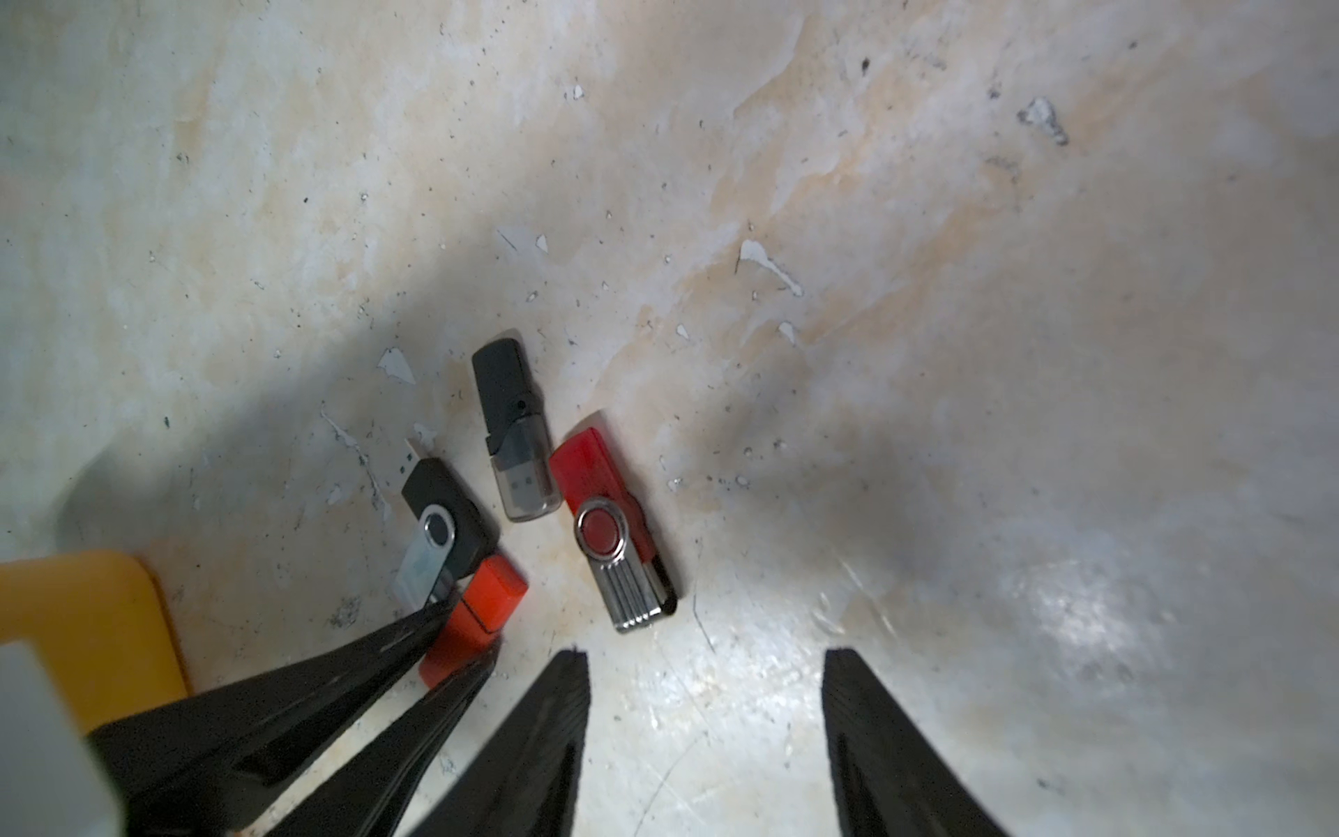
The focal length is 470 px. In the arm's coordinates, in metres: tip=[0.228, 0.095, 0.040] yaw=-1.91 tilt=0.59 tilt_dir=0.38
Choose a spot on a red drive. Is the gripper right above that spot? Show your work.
Red drive: at (616, 542)
Spot straight below the gripper: (754, 608)
Error right in the picture ≈ -0.037 m
Error up in the picture ≈ 0.015 m
Picture right, in the arm's axes = (cos(yaw), sin(yaw)) = (cos(-1.91), sin(-1.91)) = (-0.333, -0.943)
Picture up, in the arm's axes = (-sin(yaw), cos(yaw)) = (0.943, -0.333)
Move = error right × picture right + error up × picture up = -0.037 × (-0.333, -0.943) + 0.015 × (0.943, -0.333) = (0.026, 0.030) m
New position = tip + move = (0.228, 0.095) + (0.026, 0.030) = (0.254, 0.125) m
Length of the move = √(0.026² + 0.030²) = 0.040 m
Lined up (within 0.02 m)? 0.040 ≥ 0.02, so no
